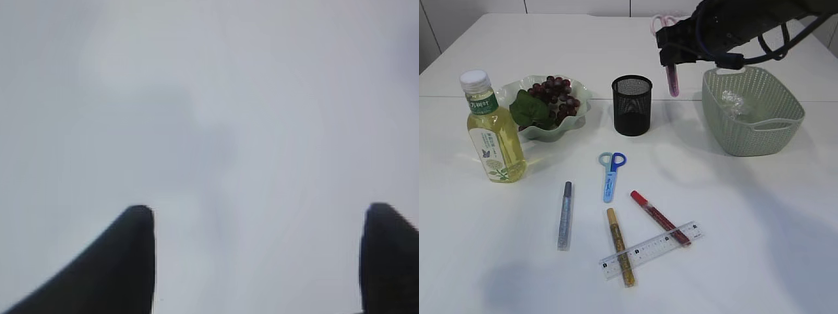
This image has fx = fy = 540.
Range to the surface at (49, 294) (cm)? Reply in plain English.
Its depth is about 8.7 cm.
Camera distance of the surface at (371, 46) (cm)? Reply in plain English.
31.4 cm.
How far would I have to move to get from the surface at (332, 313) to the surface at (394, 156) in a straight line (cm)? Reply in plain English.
~9.6 cm
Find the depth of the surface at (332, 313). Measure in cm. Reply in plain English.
Roughly 31.1 cm from the viewpoint.
